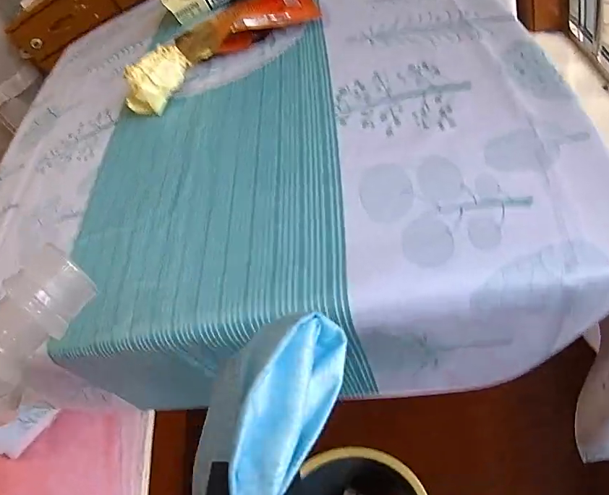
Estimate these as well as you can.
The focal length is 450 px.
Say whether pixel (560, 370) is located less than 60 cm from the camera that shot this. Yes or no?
no
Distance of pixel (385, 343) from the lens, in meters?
It's 0.255 m away.
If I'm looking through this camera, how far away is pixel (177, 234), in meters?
Around 0.304 m.
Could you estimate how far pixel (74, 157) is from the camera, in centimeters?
I'd say 43.1 cm.
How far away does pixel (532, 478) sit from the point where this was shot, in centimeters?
Its depth is about 66.7 cm.
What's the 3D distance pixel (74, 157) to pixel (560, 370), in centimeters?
approx 89.9 cm
